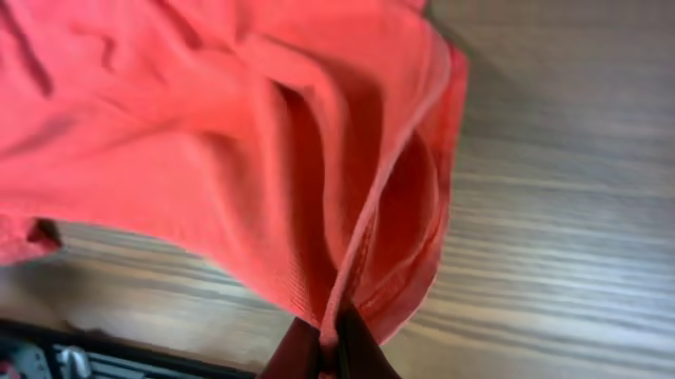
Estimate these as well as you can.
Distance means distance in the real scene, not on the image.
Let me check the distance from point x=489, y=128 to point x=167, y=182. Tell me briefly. Roughly 24.8 cm.
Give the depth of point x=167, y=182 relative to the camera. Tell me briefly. Looks like 27.9 cm.
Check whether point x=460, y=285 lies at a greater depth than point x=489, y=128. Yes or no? yes
